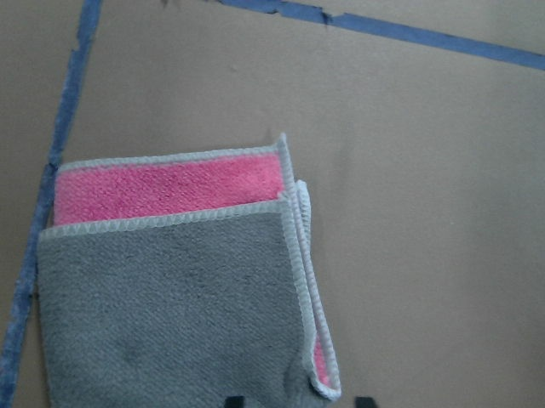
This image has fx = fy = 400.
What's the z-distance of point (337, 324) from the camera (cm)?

approximately 21.0 cm

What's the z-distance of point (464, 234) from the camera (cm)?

approximately 22.5 cm

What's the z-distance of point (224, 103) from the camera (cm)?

approximately 21.8 cm

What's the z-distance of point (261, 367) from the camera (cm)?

approximately 19.8 cm

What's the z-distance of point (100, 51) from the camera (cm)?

approximately 21.3 cm

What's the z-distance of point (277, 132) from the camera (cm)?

approximately 22.0 cm

